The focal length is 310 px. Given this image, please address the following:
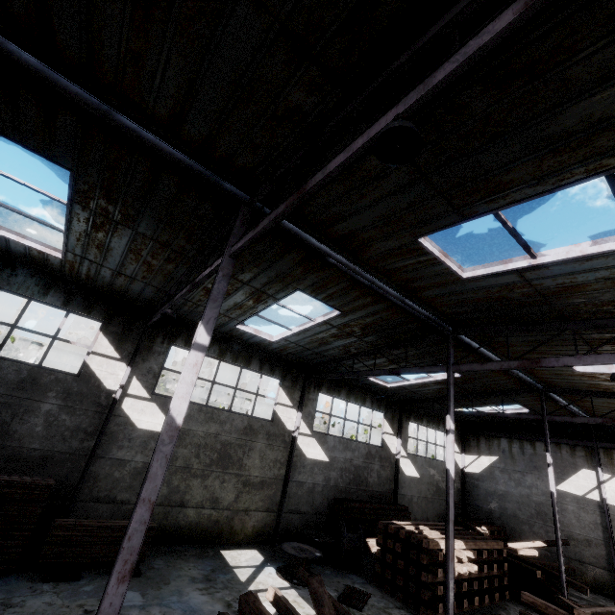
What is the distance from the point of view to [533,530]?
18.8 meters

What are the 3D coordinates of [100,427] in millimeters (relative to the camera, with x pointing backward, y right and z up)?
(-10617, -7150, -4131)

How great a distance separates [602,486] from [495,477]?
18.8ft

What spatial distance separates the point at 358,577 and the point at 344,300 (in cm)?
1076

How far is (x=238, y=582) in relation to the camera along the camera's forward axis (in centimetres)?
944

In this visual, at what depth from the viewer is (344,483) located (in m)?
16.3

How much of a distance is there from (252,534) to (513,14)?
641 inches

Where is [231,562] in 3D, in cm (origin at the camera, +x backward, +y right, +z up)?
(-1073, -266, -890)

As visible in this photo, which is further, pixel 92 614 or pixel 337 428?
pixel 337 428

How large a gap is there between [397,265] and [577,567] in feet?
71.6

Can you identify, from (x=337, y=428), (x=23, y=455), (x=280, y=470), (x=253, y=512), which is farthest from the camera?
(x=337, y=428)

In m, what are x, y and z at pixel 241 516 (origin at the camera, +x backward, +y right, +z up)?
(-12.82, -2.74, -8.71)

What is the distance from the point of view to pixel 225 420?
13.2 metres

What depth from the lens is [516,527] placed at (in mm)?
19469

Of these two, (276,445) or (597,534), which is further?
(597,534)

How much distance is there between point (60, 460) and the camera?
9820 mm

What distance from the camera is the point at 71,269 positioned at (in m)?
10.3

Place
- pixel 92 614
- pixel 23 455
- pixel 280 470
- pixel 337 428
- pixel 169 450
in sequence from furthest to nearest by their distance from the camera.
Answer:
1. pixel 337 428
2. pixel 280 470
3. pixel 23 455
4. pixel 92 614
5. pixel 169 450

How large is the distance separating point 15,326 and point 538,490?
27.9 m

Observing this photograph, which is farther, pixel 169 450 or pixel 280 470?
pixel 280 470

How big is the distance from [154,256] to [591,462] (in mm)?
25229

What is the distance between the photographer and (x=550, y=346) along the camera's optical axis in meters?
9.91

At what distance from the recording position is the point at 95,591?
24.8ft
